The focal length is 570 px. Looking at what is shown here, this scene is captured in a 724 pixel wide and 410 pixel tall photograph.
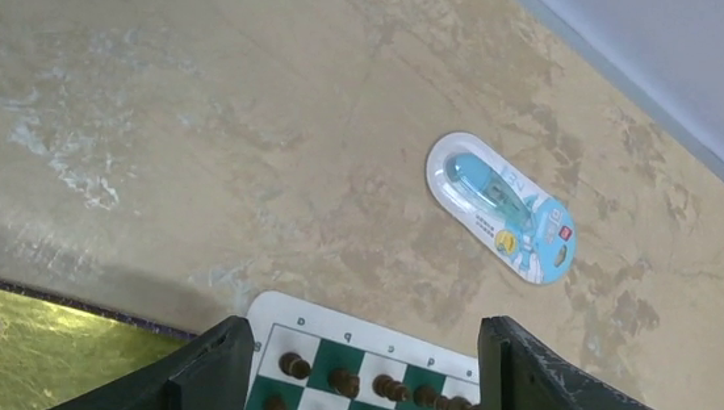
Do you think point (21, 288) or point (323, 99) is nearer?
point (21, 288)

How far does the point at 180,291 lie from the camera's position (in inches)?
15.11

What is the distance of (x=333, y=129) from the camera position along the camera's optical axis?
43.6cm

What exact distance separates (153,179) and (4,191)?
0.274 feet

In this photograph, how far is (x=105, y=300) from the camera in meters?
0.37

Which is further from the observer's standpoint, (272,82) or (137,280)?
(272,82)

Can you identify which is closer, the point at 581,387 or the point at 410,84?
the point at 581,387

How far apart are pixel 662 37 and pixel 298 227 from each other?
0.37 m

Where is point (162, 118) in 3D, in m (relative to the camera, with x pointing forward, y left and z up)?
(0.393, 0.133, 0.057)

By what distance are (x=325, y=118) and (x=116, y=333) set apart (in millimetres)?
207

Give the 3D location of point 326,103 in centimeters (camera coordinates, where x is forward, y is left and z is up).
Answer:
(43.7, 2.6, 7.7)

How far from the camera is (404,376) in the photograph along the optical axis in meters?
0.43

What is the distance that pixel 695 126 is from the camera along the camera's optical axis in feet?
1.91

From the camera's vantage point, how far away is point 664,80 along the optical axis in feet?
1.81

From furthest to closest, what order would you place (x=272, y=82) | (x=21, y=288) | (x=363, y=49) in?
(x=363, y=49)
(x=272, y=82)
(x=21, y=288)

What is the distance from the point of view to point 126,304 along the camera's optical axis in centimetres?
37.1

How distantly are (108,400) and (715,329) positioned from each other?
644mm

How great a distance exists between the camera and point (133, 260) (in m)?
0.38

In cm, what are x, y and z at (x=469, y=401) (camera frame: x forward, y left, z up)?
(44.7, -8.8, -16.0)

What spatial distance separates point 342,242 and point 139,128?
15.9 cm

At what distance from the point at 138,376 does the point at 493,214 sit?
0.40m

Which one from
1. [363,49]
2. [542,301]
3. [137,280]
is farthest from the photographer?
[542,301]

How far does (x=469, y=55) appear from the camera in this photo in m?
0.49
